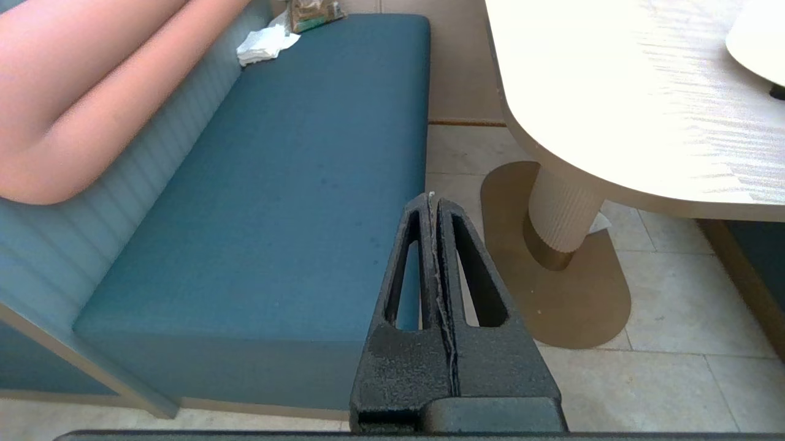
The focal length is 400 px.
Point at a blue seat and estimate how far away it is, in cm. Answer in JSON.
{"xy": [227, 311], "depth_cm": 60.6}
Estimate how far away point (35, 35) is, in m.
0.523
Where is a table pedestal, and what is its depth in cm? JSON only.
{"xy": [557, 264], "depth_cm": 115.6}
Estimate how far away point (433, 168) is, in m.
1.523
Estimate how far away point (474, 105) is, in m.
1.697
